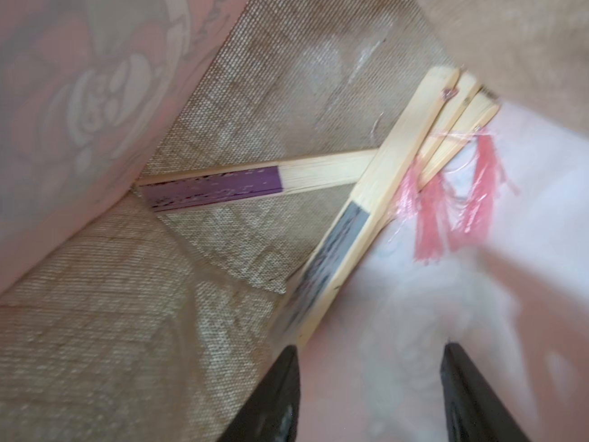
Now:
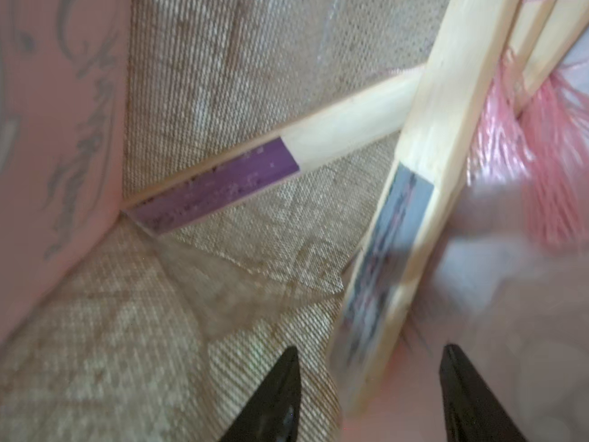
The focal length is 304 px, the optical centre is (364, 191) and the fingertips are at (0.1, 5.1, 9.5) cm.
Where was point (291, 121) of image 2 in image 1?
[287, 158]
